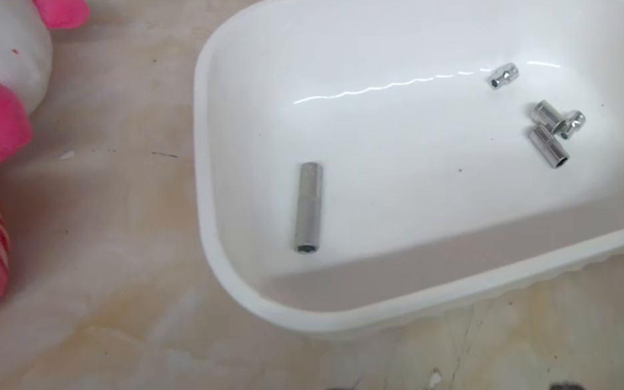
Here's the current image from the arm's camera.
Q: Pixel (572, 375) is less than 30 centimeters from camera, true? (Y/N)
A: Y.
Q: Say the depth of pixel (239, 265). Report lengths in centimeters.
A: 18.7 centimeters.
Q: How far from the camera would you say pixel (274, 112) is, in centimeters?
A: 27.7 centimeters.
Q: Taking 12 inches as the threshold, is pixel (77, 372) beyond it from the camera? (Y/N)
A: N.
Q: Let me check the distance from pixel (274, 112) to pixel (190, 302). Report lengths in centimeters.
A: 10.3 centimeters.
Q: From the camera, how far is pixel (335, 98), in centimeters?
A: 28.2 centimeters.
